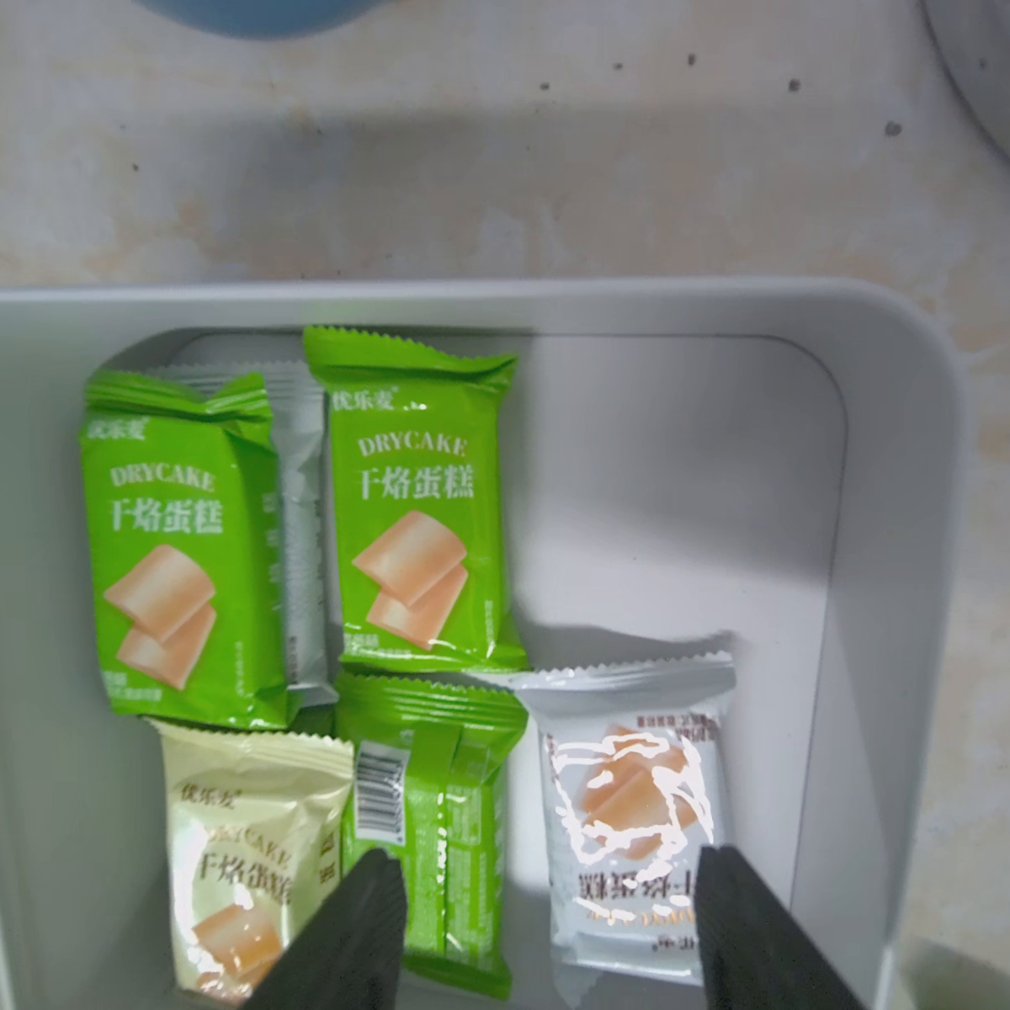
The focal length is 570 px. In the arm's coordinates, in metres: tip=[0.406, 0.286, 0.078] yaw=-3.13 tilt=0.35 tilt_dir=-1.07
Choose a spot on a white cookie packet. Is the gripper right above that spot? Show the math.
White cookie packet: pixel (628, 724)
Spot straight below the gripper: (590, 712)
Gap right in the picture ≈ 0.009 m
Gap up in the picture ≈ -0.002 m
Picture right, in the arm's axes = (cos(yaw), sin(yaw)) = (cos(-3.13), sin(-3.13)) = (-1.000, -0.012)
Picture up, in the arm's axes = (-sin(yaw), cos(yaw)) = (0.012, -1.000)
Move = gap right · picture right + gap up · picture up = 0.009 · (-1.000, -0.012) + (-0.002) · (0.012, -1.000) = (-0.009, 0.002) m
Target = tip + move = (0.406, 0.286) + (-0.009, 0.002) = (0.397, 0.288) m
Distance to move = √((-0.009)² + 0.002²) = 0.009 m
Lined up (within 0.02 m)? 0.009 < 0.02, so yes
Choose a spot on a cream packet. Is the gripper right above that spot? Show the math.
Cream packet: pixel (257, 790)
Spot straight below the gripper: (590, 712)
Gap right in the picture ≈ -0.082 m
Gap up in the picture ≈ -0.019 m
Picture right, in the arm's axes = (cos(yaw), sin(yaw)) = (cos(-3.13), sin(-3.13)) = (-1.000, -0.012)
Picture up, in the arm's axes = (-sin(yaw), cos(yaw)) = (0.012, -1.000)
Move = gap right · picture right + gap up · picture up = -0.082 · (-1.000, -0.012) + (-0.019) · (0.012, -1.000) = (0.082, 0.020) m
Target = tip + move = (0.406, 0.286) + (0.082, 0.020) = (0.488, 0.306) m
Distance to move = √(0.082² + 0.020²) = 0.084 m
Lined up (within 0.02 m)? 0.084 ≥ 0.02, so no
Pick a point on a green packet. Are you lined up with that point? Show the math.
Green packet: pixel (415, 401)
Spot straight below the gripper: (590, 712)
Gap right in the picture ≈ -0.040 m
Gap up in the picture ≈ 0.070 m
Picture right, in the arm's axes = (cos(yaw), sin(yaw)) = (cos(-3.13), sin(-3.13)) = (-1.000, -0.012)
Picture up, in the arm's axes = (-sin(yaw), cos(yaw)) = (0.012, -1.000)
Move = gap right · picture right + gap up · picture up = -0.040 · (-1.000, -0.012) + 0.070 · (0.012, -1.000) = (0.041, -0.070) m
Target = tip + move = (0.406, 0.286) + (0.041, -0.070) = (0.447, 0.216) m
Distance to move = √(0.041² + (-0.070)²) = 0.081 m
Lined up (within 0.02 m)? 0.081 ≥ 0.02, so no
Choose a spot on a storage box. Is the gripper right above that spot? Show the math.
Storage box: pixel (735, 429)
Spot straight below the gripper: (590, 712)
Gap right in the picture ≈ 0.033 m
Gap up in the picture ≈ 0.066 m
Picture right, in the arm's axes = (cos(yaw), sin(yaw)) = (cos(-3.13), sin(-3.13)) = (-1.000, -0.012)
Picture up, in the arm's axes = (-sin(yaw), cos(yaw)) = (0.012, -1.000)
Move = gap right · picture right + gap up · picture up = 0.033 · (-1.000, -0.012) + 0.066 · (0.012, -1.000) = (-0.032, -0.066) m
Target = tip + move = (0.406, 0.286) + (-0.032, -0.066) = (0.374, 0.220) m
Distance to move = √((-0.032)² + (-0.066)²) = 0.073 m
Lined up (within 0.02 m)? 0.073 ≥ 0.02, so no
